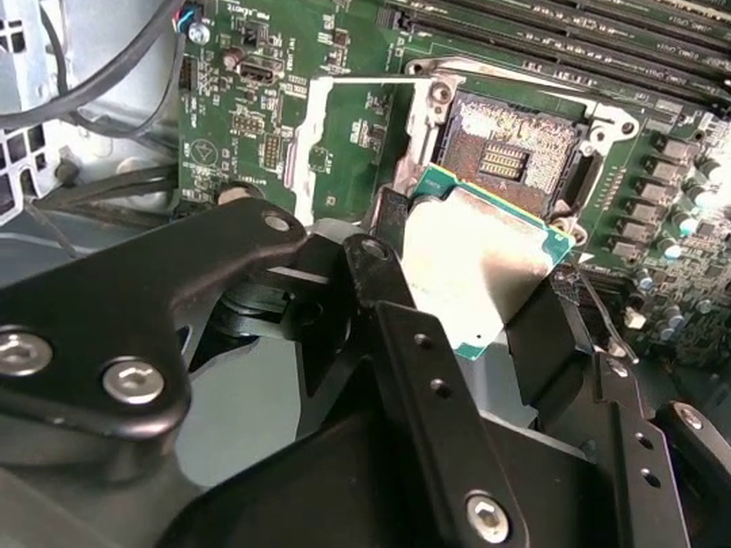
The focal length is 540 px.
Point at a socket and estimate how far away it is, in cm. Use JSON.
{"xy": [509, 149], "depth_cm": 23.5}
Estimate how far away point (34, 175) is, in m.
0.241
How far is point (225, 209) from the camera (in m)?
0.104
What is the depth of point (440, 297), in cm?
14.2
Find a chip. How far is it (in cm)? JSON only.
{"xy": [481, 257], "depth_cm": 13.8}
